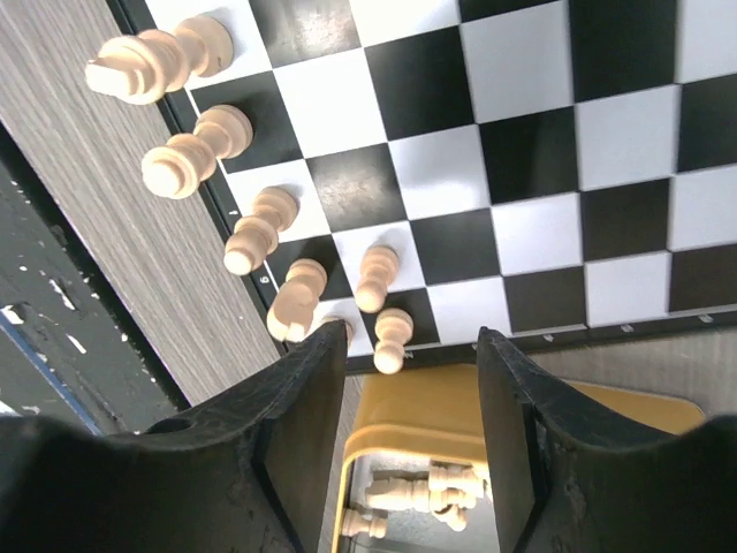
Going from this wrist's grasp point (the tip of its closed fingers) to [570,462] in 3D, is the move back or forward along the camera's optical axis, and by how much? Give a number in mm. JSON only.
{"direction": "back", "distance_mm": 93}

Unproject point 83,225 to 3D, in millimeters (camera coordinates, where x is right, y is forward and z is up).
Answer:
(-129, 239, 23)

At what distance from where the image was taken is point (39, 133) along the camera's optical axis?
0.217 meters

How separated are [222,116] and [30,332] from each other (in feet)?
0.633

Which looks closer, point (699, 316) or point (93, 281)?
point (699, 316)

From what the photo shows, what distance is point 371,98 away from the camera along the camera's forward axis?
169 mm

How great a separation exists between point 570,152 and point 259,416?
13.9cm

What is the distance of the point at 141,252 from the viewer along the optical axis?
243 millimetres

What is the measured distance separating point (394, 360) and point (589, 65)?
12.6cm

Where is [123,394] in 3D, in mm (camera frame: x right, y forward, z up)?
(-141, 303, -69)

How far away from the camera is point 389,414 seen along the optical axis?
0.724 feet

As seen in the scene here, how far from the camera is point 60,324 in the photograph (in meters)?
0.278

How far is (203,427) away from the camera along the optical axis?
7.4 centimetres

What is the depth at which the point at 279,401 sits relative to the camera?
0.292ft

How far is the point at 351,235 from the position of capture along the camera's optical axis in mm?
200

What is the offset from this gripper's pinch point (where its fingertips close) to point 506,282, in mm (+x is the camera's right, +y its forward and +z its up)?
(44, 51, 15)

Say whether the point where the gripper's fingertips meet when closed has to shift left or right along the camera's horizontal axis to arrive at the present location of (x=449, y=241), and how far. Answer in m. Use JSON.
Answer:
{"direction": "right", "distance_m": 0.020}

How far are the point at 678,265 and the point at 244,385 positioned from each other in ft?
0.556

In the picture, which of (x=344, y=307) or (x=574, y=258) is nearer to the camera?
(x=574, y=258)

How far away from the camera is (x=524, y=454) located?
0.078m

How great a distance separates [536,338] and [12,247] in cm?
24.9

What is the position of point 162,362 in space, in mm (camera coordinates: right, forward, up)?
(-111, 283, -47)

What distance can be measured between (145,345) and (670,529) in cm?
28.1

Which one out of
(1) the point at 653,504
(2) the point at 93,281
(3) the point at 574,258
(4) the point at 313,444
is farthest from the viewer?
(2) the point at 93,281

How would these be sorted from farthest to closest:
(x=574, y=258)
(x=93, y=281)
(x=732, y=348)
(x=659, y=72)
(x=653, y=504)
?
(x=93, y=281) → (x=732, y=348) → (x=574, y=258) → (x=659, y=72) → (x=653, y=504)

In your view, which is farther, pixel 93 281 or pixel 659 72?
pixel 93 281

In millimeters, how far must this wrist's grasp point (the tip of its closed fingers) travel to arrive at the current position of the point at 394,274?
53
